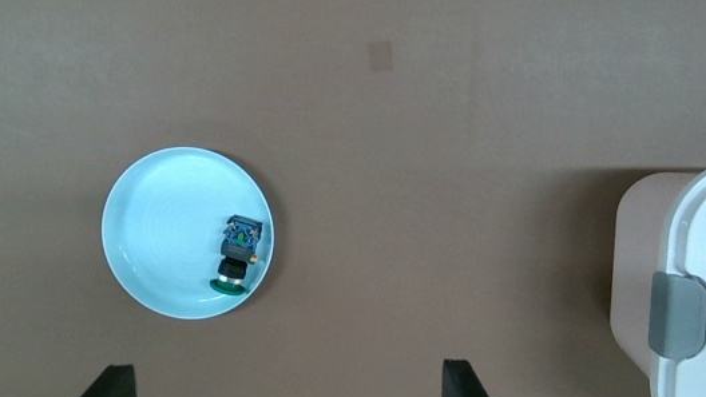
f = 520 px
Ignoring left-right and up-down, how far ahead of the fingers along the gripper's pointing direction is the blue plate at (161, 205)?
Answer: The blue plate at (161, 205): 15.5 inches.
The blue plate at (161, 205), left of the hand or right of it?
Answer: I'd say left.
